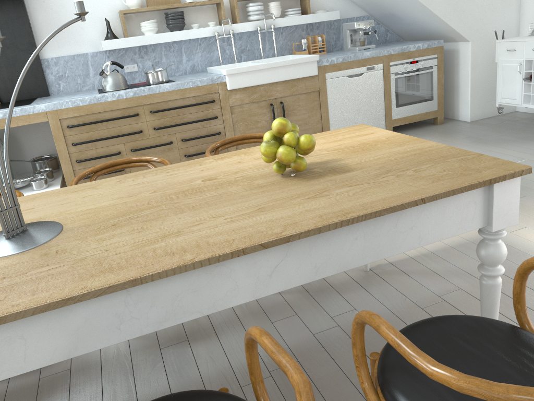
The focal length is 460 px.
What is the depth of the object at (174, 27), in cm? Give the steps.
Edge pixels: (166, 27), (185, 25)
Physical size ≈ 20.0 cm
Apparent size = √((185 − 166)² + (27 − 25)²) = 19 px
Depth = focal length × physical size ÷ apparent size = 460 × 20.0 ÷ 19 = 484.2 cm
